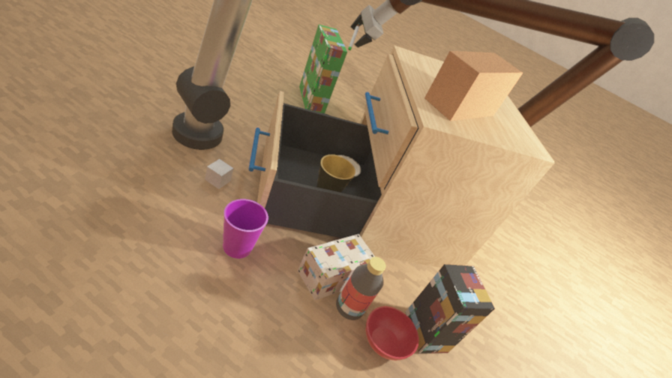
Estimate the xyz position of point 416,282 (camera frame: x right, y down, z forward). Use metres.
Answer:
(0.179, 0.207, 0.914)

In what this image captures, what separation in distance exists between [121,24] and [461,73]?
3.657 ft

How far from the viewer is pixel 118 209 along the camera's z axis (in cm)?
79.4

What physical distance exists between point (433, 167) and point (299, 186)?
0.260 metres

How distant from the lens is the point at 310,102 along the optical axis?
1.258m

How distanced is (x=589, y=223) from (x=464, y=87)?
0.935 metres

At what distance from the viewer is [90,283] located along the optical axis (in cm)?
67.2

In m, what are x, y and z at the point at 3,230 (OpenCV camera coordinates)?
(-0.557, 0.070, 0.689)

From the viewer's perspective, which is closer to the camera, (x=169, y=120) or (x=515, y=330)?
(x=515, y=330)

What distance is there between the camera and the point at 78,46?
113.6 centimetres

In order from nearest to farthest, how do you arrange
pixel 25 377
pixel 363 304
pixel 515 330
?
pixel 25 377, pixel 363 304, pixel 515 330

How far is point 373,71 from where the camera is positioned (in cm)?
168.8

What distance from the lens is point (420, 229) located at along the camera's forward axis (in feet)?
2.886

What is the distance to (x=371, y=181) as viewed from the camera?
105.8 cm

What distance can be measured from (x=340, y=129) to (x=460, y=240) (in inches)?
16.03

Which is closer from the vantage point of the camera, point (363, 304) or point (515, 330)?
point (363, 304)

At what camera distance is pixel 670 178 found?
1924mm

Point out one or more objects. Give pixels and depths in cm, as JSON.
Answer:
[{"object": "cup", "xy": [244, 220], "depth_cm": 81.6}, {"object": "box", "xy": [332, 265], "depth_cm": 77.2}]
